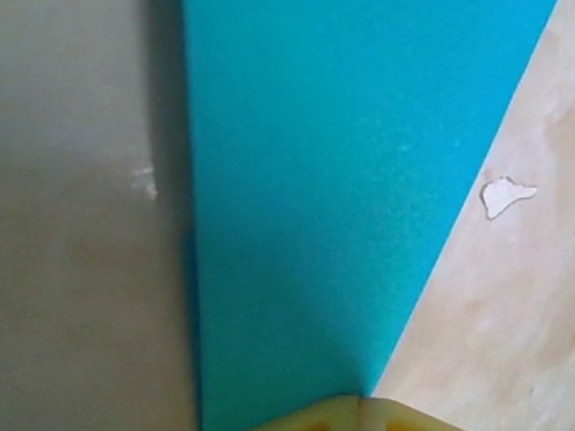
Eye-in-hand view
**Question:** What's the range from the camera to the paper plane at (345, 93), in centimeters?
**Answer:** 6

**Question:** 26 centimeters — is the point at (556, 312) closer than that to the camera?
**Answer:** Yes.

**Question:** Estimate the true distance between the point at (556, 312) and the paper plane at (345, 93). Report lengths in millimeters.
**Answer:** 90

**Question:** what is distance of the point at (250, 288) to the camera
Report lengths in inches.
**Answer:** 3

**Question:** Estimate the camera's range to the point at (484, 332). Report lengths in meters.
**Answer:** 0.11

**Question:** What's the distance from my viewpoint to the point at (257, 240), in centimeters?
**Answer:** 7

